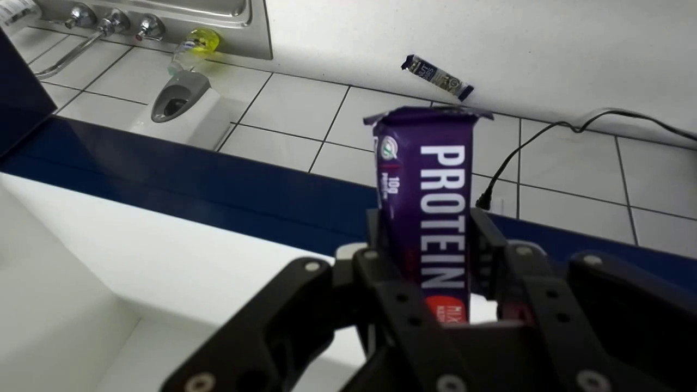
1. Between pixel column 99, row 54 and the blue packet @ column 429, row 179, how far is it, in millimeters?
1176
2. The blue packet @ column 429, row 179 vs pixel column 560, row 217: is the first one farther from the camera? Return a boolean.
False
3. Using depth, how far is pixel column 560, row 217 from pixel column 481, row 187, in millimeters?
154
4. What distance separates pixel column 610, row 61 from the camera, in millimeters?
761
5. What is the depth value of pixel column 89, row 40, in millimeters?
1004
